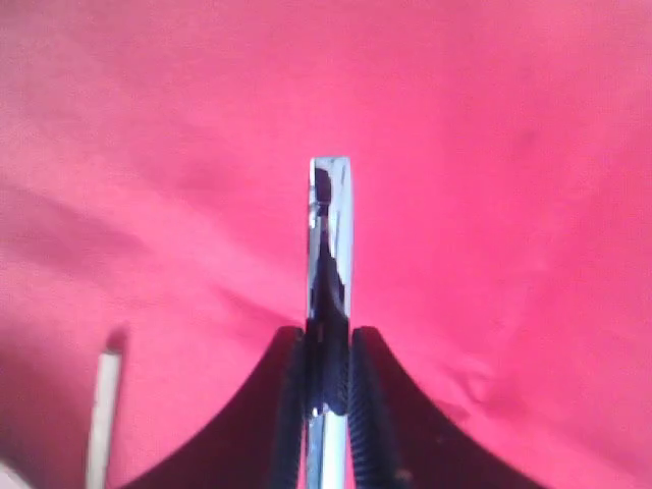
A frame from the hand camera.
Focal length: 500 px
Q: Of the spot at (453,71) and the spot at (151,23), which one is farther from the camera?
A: the spot at (453,71)
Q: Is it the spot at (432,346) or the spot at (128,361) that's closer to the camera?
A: the spot at (128,361)
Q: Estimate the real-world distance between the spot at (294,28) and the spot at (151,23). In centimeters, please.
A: 5.3 centimetres
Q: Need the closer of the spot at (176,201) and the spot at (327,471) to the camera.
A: the spot at (327,471)
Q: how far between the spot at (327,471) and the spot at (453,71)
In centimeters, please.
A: 16.8 centimetres
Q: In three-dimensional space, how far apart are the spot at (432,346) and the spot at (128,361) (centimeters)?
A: 12.9 centimetres
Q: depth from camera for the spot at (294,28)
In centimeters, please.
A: 19.6 centimetres
